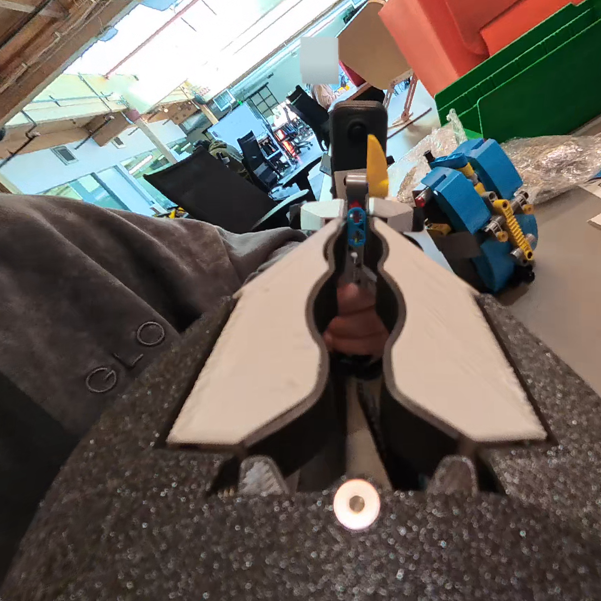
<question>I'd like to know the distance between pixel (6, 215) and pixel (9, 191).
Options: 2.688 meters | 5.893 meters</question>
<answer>5.893 meters</answer>
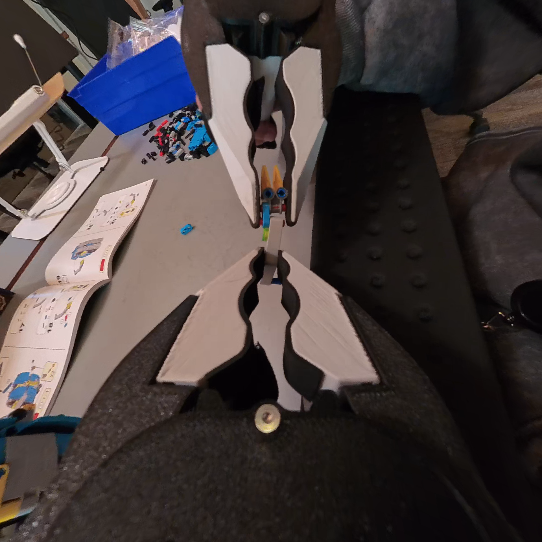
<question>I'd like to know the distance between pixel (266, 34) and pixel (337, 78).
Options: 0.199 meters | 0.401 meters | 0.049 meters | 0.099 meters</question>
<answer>0.049 meters</answer>
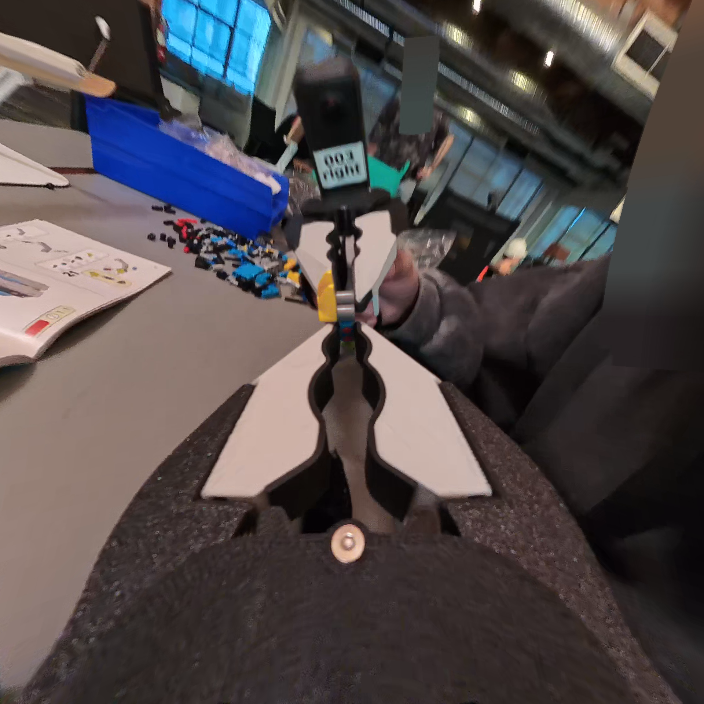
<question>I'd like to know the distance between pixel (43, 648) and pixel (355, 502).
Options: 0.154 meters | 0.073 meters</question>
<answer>0.154 meters</answer>
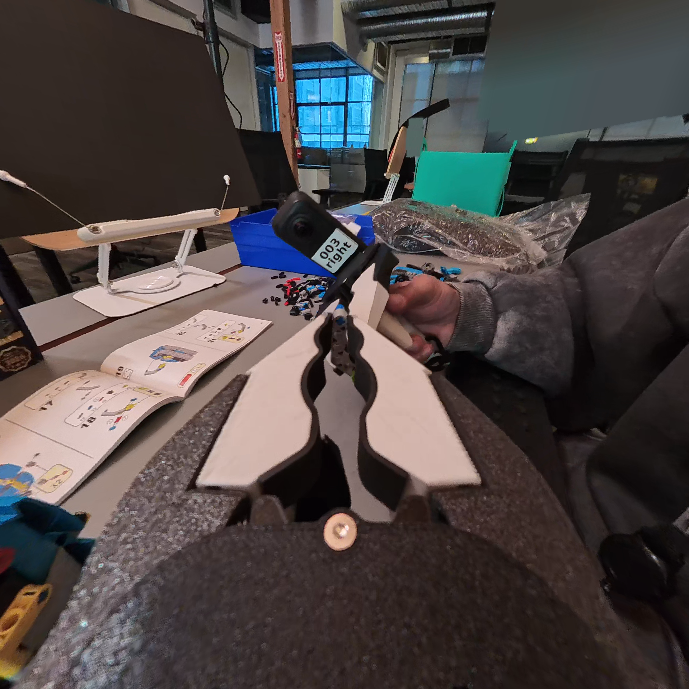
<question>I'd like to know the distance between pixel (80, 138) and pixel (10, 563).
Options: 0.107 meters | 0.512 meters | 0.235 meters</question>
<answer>0.512 meters</answer>
